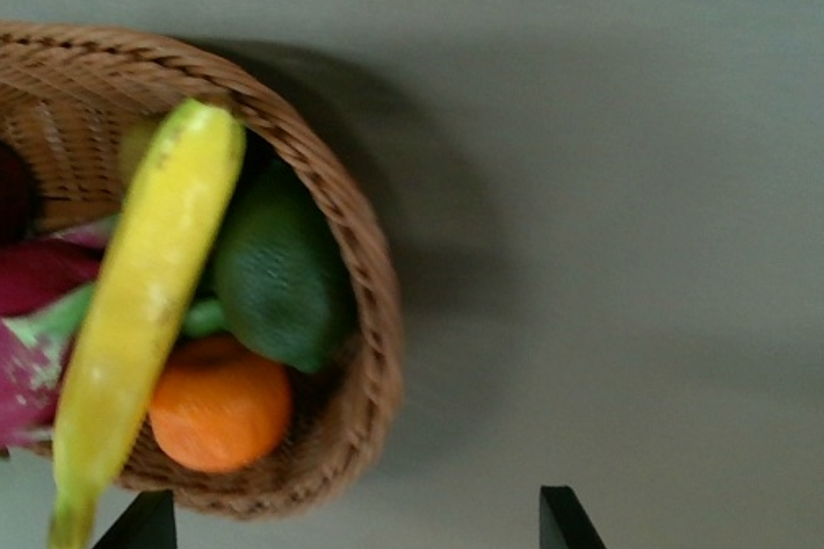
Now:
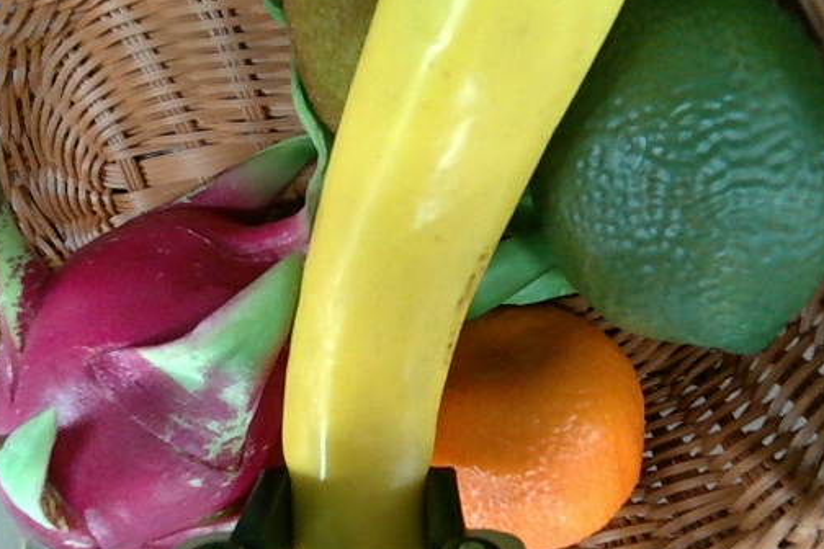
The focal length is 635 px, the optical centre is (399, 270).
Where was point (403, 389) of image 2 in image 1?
[125, 356]
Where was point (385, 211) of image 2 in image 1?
[123, 269]
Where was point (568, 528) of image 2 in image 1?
[221, 457]
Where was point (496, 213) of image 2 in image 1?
[177, 280]
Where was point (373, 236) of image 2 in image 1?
[117, 279]
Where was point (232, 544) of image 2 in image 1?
on the gripper
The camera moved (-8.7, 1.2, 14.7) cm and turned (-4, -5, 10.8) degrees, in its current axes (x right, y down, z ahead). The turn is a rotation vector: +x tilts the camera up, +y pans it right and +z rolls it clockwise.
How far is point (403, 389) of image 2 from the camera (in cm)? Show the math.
In image 1: (125, 356)
Lens distortion: small
Without the rotation = (125, 356) rotated by (4, 5, -10.8) degrees = (206, 352)
Disparity in x = 206 − 403 = -197 px
Pixels from centre = 206 − 399 = -193 px
Depth = (focal length × move right − pixels from centre × move ahead) / disparity = (635 × (-8.7) − (-193) × 14.7) / (-197) = (-5524.5 − (-2837.1)) / (-197) = -2687.4 / (-197) = 13.6 cm
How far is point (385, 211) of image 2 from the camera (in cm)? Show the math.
In image 1: (123, 269)
Lens distortion: small
Without the rotation = (123, 269) rotated by (4, 5, -10.8) degrees = (187, 271)
Disparity in x = 187 − 385 = -198 px
Pixels from centre = 187 − 399 = -212 px
Depth = (focal length × move right − pixels from centre × move ahead) / disparity = (635 × (-8.7) − (-212) × 14.7) / (-198) = (-5524.5 − (-3116.4)) / (-198) = -2408.1 / (-198) = 12.2 cm
